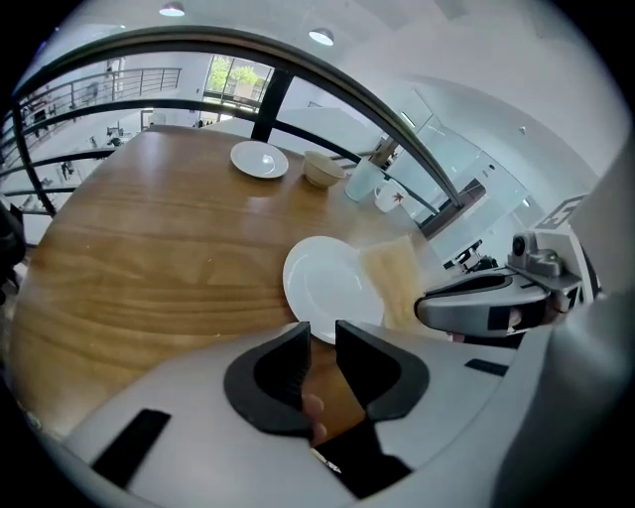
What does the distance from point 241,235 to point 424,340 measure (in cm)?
20.1

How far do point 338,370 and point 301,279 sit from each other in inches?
4.35

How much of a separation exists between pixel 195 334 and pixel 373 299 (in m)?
0.214

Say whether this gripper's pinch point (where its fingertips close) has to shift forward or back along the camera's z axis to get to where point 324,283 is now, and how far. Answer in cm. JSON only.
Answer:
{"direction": "forward", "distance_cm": 7.9}

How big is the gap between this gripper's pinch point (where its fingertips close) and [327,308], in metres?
0.062

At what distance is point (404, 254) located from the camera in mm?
122

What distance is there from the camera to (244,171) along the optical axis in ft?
0.733

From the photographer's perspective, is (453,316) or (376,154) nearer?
(453,316)

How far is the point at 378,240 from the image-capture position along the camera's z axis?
0.334 metres

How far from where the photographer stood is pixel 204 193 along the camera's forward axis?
17.6 cm

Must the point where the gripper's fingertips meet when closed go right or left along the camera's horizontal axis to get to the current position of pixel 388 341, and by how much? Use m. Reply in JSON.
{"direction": "right", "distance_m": 0.030}

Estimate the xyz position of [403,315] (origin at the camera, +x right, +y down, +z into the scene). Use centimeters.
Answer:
(7.2, 5.5, 11.7)

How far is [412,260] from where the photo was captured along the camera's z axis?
12.2 cm

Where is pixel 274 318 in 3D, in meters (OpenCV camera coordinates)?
(-0.047, 0.066, 0.139)

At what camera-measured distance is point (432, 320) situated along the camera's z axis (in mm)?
99

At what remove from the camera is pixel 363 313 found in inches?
7.45

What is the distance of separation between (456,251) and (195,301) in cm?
397.9

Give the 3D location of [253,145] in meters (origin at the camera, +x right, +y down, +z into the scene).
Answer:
(-0.158, -0.253, 0.290)

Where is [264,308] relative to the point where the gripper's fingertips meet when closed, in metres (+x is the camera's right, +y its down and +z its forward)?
(-0.065, 0.002, 0.031)

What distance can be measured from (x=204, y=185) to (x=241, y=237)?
0.118m

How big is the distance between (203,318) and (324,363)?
12.4 cm

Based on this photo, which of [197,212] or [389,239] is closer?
[197,212]

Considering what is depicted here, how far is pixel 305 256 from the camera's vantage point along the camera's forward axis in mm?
192

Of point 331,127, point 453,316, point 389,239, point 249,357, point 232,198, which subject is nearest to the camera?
point 249,357

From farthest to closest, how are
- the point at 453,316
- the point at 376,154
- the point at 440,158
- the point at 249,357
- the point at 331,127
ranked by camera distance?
the point at 440,158, the point at 376,154, the point at 331,127, the point at 453,316, the point at 249,357

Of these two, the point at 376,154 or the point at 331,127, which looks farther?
the point at 376,154

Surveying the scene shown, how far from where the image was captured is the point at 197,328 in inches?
3.93
